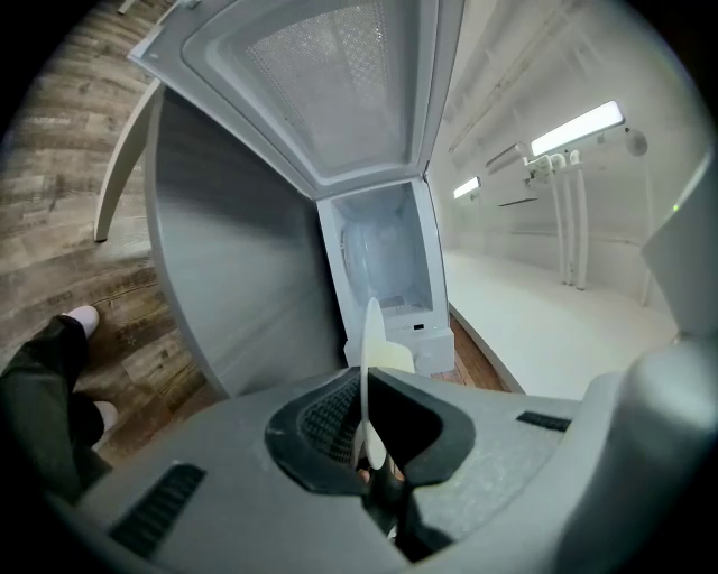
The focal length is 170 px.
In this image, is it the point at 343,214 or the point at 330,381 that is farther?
the point at 343,214

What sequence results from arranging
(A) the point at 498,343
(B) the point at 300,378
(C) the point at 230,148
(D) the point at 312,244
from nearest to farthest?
(C) the point at 230,148, (B) the point at 300,378, (D) the point at 312,244, (A) the point at 498,343

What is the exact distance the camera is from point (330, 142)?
199 mm

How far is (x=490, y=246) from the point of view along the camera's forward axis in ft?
9.598

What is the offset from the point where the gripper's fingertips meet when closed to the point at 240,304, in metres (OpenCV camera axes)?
(-0.127, -0.034, 0.038)

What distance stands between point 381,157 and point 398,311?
1.070ft

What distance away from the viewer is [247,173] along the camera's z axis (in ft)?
0.548

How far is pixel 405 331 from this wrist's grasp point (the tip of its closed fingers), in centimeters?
28.3

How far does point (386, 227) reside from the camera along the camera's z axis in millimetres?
581

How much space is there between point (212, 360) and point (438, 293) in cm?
37.6

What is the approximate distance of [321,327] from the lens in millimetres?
318

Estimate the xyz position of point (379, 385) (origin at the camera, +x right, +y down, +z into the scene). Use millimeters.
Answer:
(11, 58, 90)

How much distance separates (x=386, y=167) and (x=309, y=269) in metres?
0.234

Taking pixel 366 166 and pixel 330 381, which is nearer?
pixel 330 381

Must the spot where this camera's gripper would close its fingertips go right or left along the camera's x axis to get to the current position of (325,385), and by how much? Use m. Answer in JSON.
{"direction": "left", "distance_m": 0.026}

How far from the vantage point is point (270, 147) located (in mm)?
169

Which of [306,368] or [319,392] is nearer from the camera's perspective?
[319,392]

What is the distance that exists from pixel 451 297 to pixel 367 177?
1.653 m

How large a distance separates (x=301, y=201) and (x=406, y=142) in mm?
217

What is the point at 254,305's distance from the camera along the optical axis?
0.166 m

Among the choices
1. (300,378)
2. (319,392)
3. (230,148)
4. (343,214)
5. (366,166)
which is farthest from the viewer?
(343,214)

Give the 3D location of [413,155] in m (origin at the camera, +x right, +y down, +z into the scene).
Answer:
(0.088, -0.214, 0.233)

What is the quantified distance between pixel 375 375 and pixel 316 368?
21.5 cm

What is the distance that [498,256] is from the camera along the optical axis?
2.721 metres

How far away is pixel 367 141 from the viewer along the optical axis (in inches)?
8.13

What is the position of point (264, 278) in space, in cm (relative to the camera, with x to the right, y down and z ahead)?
(-11.6, -0.8, 18.9)

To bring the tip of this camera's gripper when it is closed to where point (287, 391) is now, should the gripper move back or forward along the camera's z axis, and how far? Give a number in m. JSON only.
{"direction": "back", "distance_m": 0.038}
